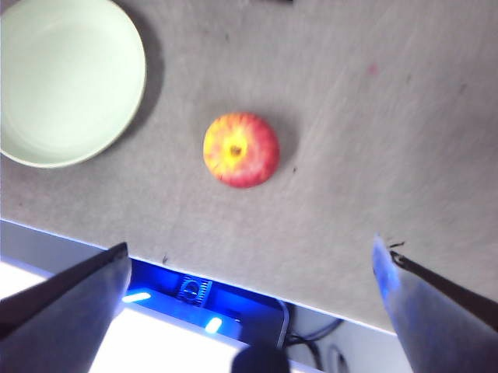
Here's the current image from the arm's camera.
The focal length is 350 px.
Operator: From the fingertips, how far forward (along the gripper axis) is the apple at (240, 149)?
Robot: Approx. 0.183 m
Operator: How far laterally do the gripper fingers have to travel to be aligned with the apple at (240, 149)?
Robot: Left 0.012 m
Operator: the green plate at (68, 78) less than 0.74 m from the end effector fingertips
Robot: Yes
